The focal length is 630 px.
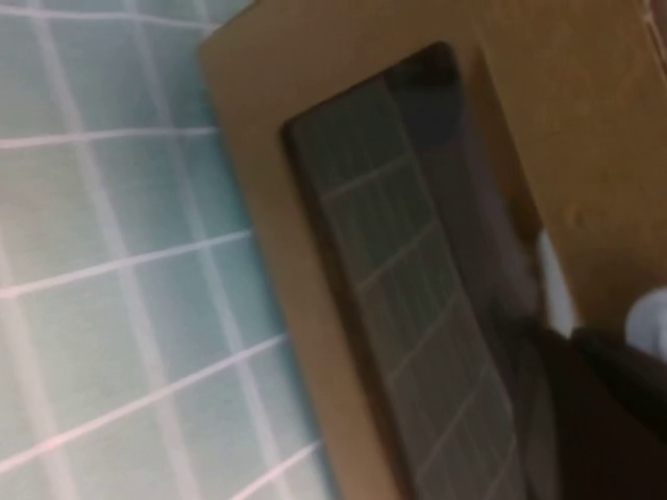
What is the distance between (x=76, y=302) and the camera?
22.5 centimetres

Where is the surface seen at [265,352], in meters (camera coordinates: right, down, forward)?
(-0.027, 0.043, 0.284)

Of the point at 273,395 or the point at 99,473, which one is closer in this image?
the point at 99,473

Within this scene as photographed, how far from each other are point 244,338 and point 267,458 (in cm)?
5.2

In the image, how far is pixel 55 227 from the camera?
227 millimetres

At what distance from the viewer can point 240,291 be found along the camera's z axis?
0.284 metres

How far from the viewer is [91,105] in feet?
0.834

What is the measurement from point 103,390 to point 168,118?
4.87 inches

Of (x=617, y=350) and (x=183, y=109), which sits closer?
(x=617, y=350)

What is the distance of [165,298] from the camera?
9.98 inches

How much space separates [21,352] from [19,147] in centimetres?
7.4

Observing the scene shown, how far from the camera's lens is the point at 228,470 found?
256 millimetres

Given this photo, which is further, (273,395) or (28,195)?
(273,395)

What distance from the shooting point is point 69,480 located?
208 mm

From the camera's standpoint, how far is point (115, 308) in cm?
23.5

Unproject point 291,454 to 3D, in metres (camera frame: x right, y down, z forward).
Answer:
(-0.015, 0.086, 0.275)

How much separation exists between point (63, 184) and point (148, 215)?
36 millimetres
